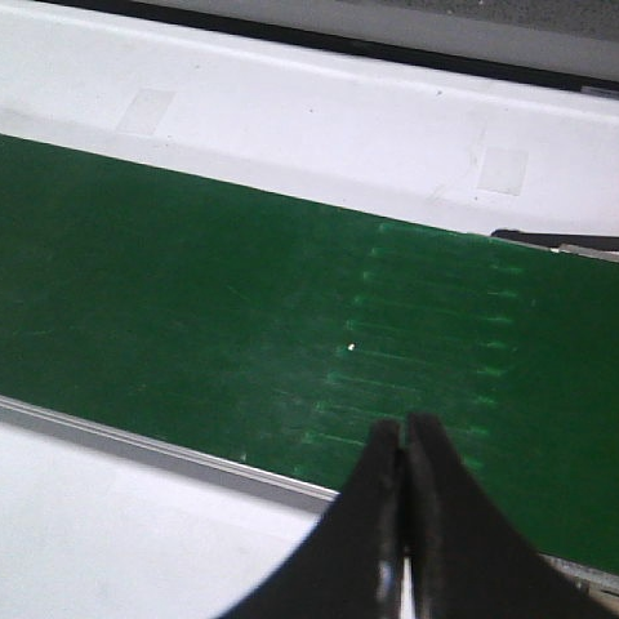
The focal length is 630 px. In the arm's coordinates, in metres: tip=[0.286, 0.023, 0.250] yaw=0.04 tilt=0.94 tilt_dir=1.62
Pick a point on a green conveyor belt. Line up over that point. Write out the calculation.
Green conveyor belt: pixel (245, 325)
Going straight down, the gripper lands at: (426, 600)
Error right in the picture: about -0.086 m
Error up in the picture: about 0.125 m
Picture right, in the arm's axes = (cos(yaw), sin(yaw)) = (cos(0.04), sin(0.04)) = (0.999, 0.040)
Picture up, in the arm's axes = (-sin(yaw), cos(yaw)) = (-0.040, 0.999)
Move = error right * picture right + error up * picture up = -0.086 * (0.999, 0.040) + 0.125 * (-0.040, 0.999) = (-0.091, 0.121) m
Target = tip + move = (0.286, 0.023) + (-0.091, 0.121) = (0.195, 0.144) m
Length of the move = sqrt((-0.091)^2 + 0.121^2) = 0.151 m
Lined up already (within 0.02 m)? 0.151 >= 0.02, so no
